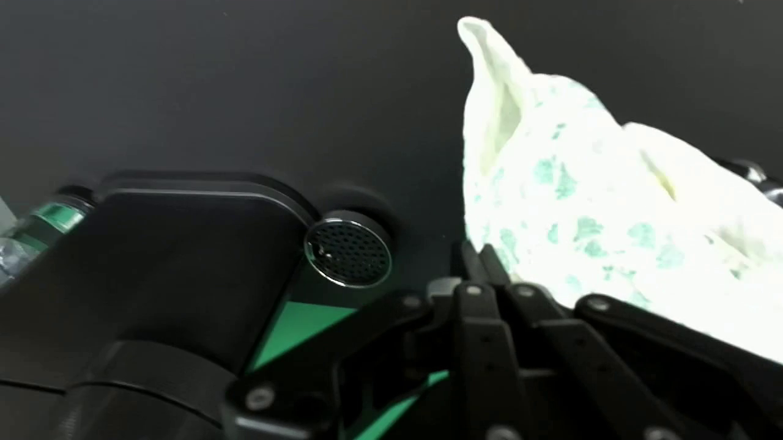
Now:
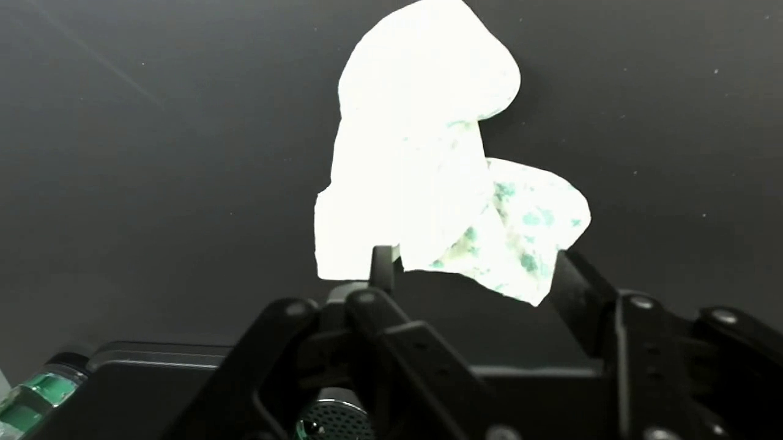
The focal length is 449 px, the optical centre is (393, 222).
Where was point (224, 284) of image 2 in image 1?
[225, 102]
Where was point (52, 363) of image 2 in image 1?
[58, 194]
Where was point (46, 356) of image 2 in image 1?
[51, 188]
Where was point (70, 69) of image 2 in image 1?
out of view
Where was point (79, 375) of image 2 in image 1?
[86, 205]
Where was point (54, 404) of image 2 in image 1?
[62, 231]
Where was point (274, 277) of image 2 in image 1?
[277, 93]
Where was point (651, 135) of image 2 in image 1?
out of view
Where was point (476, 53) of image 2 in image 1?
out of view
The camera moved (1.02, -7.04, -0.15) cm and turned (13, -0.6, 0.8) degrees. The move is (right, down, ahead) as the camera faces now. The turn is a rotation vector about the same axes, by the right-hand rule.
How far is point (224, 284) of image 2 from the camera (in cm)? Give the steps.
In image 1: (225, 102)
Lens distortion: small
With the camera's turn undone = (225, 102) rotated by (-13, 0.6, -0.8) degrees = (235, 209)
Shift in y = 209 - 284 = -75 px
Pixels from centre = 209 - 222 = -13 px
Depth = (focal length · move down - pixels from centre · move ahead) / shift = (449 · (-7.04) - (-13) · (-0.15)) / (-75) = (-3160.96 - 1.95) / (-75) = -3162.91 / (-75) = 42.2 cm
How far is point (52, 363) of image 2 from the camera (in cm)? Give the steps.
In image 1: (58, 194)
Lens distortion: small
With the camera's turn undone = (58, 194) rotated by (-13, 0.6, -0.8) degrees = (61, 301)
Shift in y = 301 - 363 = -62 px
Pixels from centre = 301 - 222 = 79 px
Depth = (focal length · move down - pixels from centre · move ahead) / shift = (449 · (-7.04) - 79 · (-0.15)) / (-62) = (-3160.96 - (-11.85)) / (-62) = -3149.11 / (-62) = 50.8 cm
